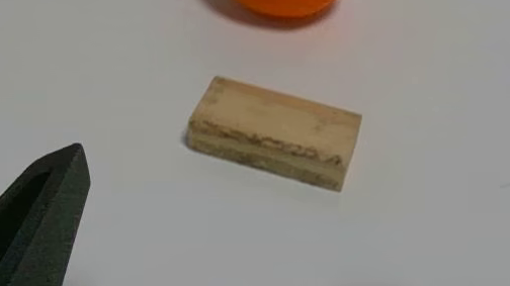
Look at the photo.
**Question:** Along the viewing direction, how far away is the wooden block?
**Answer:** about 249 millimeters

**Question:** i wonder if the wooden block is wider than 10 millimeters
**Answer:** yes

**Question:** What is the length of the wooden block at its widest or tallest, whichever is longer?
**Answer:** about 63 millimeters

